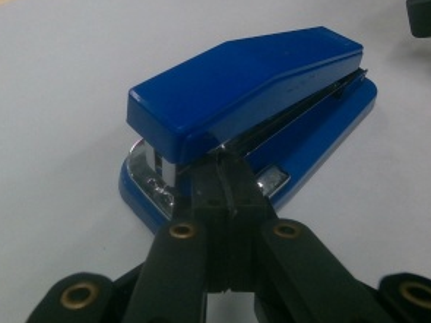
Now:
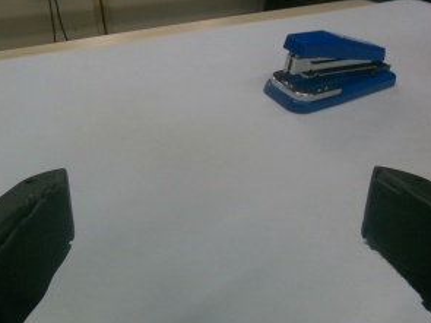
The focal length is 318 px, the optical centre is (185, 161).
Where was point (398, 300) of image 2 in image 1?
out of view
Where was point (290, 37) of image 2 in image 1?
[134, 97]
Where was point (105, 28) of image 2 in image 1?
out of view
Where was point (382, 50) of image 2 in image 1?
[357, 52]
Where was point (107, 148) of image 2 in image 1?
out of view
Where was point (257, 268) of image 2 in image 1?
out of view
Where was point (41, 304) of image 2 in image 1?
out of view
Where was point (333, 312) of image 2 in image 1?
out of view
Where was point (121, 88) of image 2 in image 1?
out of view
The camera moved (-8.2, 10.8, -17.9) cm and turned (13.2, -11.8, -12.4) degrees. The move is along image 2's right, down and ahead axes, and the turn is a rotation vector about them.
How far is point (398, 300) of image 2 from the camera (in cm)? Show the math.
Match in image 1: out of view, so can't triangulate
Estimated depth ≈ 15.3 cm
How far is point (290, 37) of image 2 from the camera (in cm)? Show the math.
Match in image 1: (134, 97)
Lens distortion: small
With the camera's turn undone = (134, 97) rotated by (-13.2, 11.8, 12.4) degrees = (207, 169)
Disparity in y = 169 - 37 = 132 px
Pixels from centre = 169 - 161 = 8 px
Depth = (focal length * move down - pixels from centre * move ahead) / disparity = (318 * 10.8 - 8 * (-17.9)) / 132 = (3434.4 - (-143.2)) / 132 = 3577.6 / 132 = 27.1 cm
